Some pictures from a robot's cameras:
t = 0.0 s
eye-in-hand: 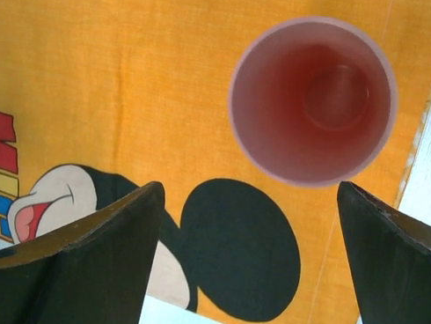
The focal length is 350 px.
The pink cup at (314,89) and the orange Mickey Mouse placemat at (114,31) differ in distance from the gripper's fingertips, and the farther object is the orange Mickey Mouse placemat.
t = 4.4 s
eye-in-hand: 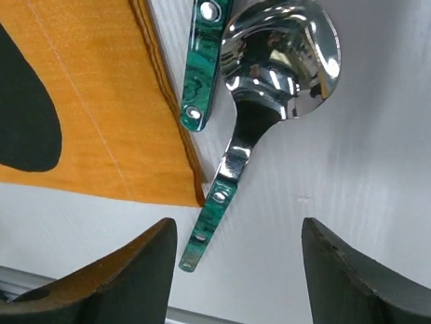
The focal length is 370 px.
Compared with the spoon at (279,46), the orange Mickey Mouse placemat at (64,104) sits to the left in the photo.
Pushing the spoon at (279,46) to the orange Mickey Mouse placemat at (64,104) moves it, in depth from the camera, farther
